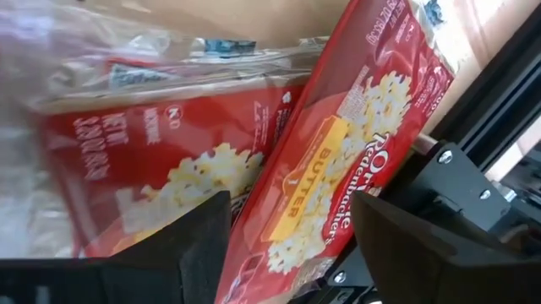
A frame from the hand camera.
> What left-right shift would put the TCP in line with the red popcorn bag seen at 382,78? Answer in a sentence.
Centering the tool tip on the red popcorn bag seen at 382,78 calls for a sideways translation of 3.8 centimeters right.
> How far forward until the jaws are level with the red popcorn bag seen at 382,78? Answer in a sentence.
The gripper's remaining advance to be level with the red popcorn bag seen at 382,78 is 2.4 centimeters.
